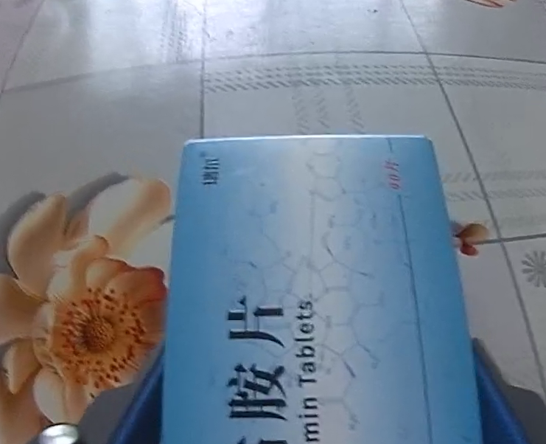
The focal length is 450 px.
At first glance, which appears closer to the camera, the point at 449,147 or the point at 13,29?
the point at 449,147

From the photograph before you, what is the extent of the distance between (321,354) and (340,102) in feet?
0.362

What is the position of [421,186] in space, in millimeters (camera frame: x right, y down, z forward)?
(39, -9, 115)

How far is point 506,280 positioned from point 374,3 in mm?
153

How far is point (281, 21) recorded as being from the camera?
0.199 m

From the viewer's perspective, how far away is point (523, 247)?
14.2 centimetres

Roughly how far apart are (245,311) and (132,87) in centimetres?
12.2

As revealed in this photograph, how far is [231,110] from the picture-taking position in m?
0.171

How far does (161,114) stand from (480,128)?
127 mm

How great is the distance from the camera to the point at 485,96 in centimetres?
17.7

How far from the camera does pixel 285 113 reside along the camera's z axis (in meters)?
0.170

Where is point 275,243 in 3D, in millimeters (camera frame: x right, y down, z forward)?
(1, 5, 108)

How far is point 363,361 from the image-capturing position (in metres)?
0.093

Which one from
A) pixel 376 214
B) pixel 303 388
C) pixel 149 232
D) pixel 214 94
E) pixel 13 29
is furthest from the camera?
pixel 13 29

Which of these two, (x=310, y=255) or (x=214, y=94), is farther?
(x=214, y=94)

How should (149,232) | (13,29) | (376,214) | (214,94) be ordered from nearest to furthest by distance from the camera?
1. (376,214)
2. (149,232)
3. (214,94)
4. (13,29)

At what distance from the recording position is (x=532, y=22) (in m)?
0.211

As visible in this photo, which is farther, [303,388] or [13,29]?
[13,29]

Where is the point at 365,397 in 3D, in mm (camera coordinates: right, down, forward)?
(19, 37, 89)

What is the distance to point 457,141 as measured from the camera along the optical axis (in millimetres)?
164

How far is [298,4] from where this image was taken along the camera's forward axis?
0.680ft

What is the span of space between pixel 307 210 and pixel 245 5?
0.143 m

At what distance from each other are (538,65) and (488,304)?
0.451 ft
